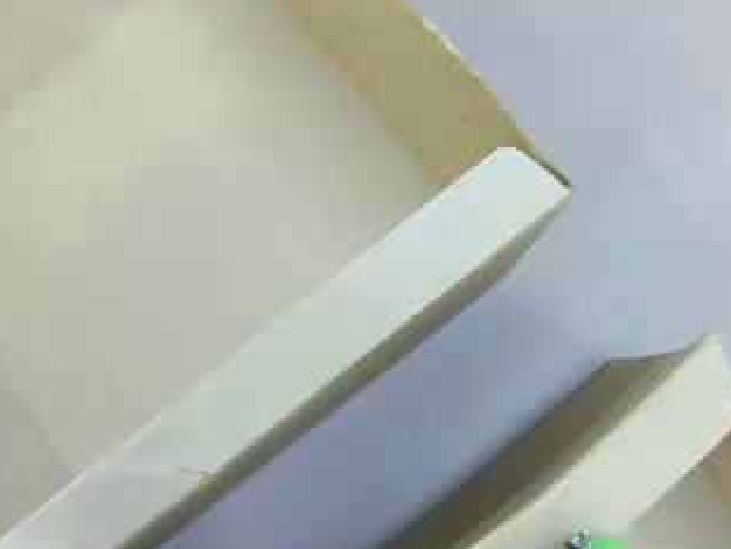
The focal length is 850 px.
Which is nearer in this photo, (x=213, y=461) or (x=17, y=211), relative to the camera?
(x=213, y=461)

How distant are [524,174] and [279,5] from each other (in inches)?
5.11

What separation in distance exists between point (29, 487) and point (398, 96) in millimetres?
154

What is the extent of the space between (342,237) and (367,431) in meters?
0.056

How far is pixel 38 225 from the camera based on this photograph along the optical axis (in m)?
0.245

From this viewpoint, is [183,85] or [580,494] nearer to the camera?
[580,494]

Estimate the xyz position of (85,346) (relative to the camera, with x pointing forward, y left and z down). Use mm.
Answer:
(239, 82, 21)

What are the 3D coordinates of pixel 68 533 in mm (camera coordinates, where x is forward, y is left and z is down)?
(144, 54, 47)

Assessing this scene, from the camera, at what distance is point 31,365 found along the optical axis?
23.8 centimetres

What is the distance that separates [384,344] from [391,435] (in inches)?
3.38

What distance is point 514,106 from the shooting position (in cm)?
25.1

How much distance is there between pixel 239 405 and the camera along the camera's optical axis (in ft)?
0.485

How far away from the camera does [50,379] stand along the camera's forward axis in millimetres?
238

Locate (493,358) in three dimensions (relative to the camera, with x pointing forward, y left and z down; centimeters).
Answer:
(23.9, -3.7, 2.3)

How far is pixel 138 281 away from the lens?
0.794 ft

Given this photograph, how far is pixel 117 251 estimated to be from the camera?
24.4cm

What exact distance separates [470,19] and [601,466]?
0.156 meters

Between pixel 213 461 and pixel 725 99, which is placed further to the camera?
pixel 725 99

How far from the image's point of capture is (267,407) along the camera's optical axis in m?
0.148

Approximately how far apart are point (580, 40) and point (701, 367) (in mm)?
136

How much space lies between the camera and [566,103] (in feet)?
0.823
